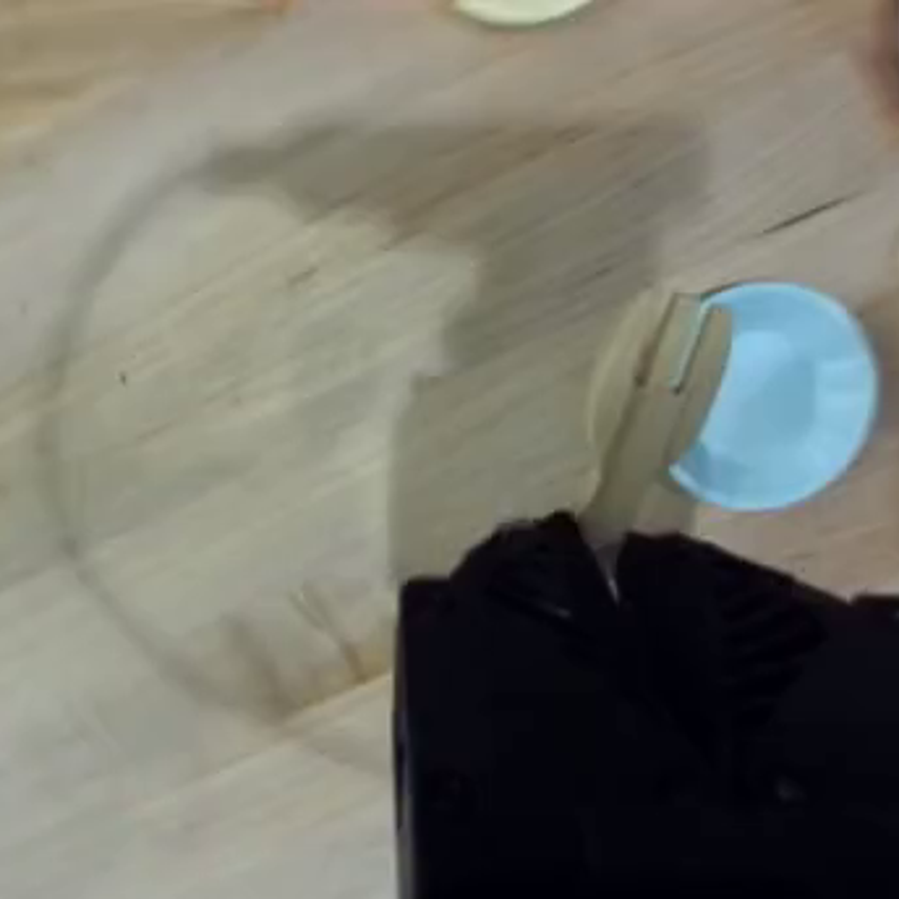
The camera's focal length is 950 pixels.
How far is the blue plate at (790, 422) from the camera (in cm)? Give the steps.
Actual size ~ 7.7 cm
Opposite edges: (761, 507), (805, 289)
Apparent size = sqrt((805 - 761)**2 + (507 - 289)**2) = 222 px
Distance = focal length * actual size / apparent size = 950 * 7.7 / 222 = 33.0 cm
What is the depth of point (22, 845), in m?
0.381
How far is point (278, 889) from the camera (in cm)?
38.2
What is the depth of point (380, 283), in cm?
33.8
